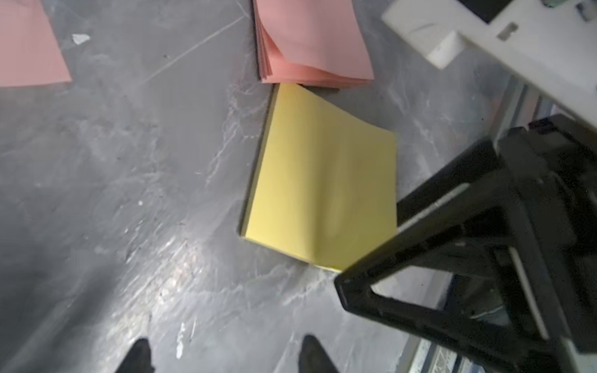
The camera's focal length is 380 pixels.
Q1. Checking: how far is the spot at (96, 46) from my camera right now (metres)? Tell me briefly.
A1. Somewhere near 0.124 metres.

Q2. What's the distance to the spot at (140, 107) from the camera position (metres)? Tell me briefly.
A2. The spot at (140, 107) sits about 0.136 metres away.

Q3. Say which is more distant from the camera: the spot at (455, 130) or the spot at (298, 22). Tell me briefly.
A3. The spot at (455, 130) is deeper.

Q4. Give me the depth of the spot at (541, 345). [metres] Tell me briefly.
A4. Roughly 0.134 metres from the viewpoint.

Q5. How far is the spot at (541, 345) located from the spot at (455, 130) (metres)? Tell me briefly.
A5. Roughly 0.211 metres.

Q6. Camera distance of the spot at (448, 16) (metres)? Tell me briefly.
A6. Its depth is about 0.130 metres.

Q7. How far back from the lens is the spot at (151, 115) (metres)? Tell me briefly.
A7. It's about 0.139 metres away.

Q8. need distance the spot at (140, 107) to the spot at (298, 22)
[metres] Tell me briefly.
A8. Around 0.098 metres, point to point.

